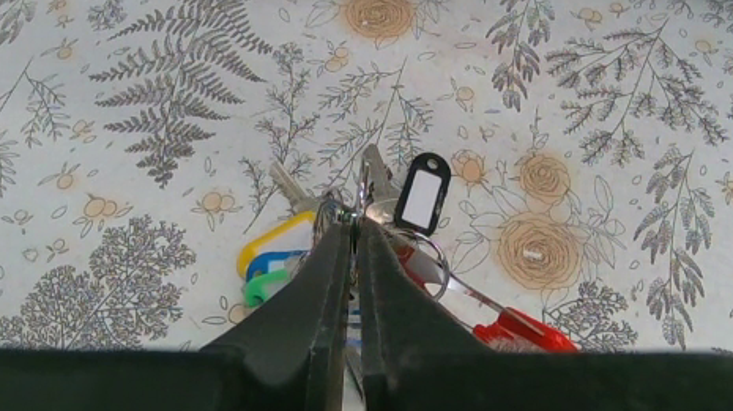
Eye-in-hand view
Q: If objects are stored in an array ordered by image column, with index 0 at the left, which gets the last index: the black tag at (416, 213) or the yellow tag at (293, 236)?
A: the black tag
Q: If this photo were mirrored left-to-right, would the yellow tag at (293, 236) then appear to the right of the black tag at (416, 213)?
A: yes
